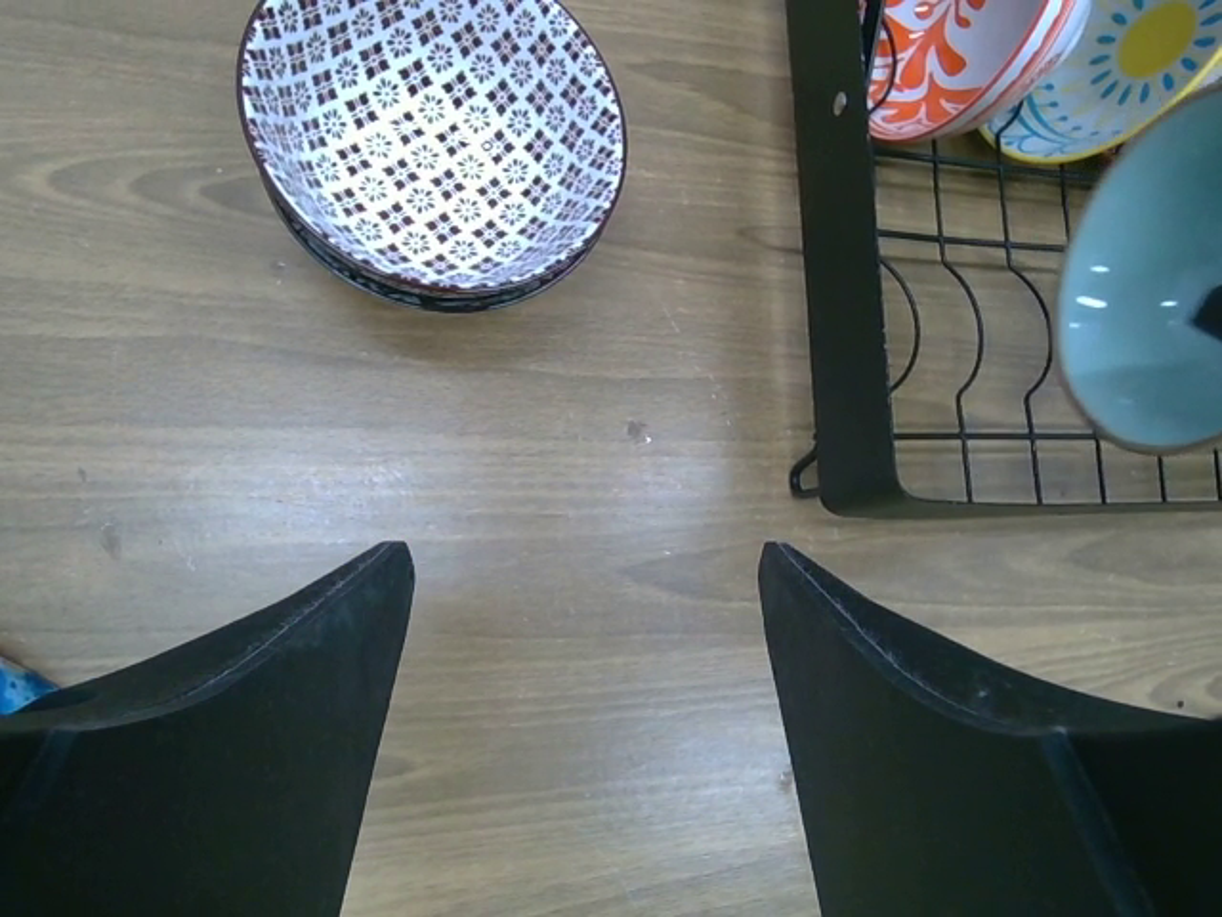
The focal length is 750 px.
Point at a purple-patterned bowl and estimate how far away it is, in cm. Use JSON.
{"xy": [432, 144], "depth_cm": 27.6}
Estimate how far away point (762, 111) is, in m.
0.342
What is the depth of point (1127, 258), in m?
0.280
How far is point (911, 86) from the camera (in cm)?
34.0
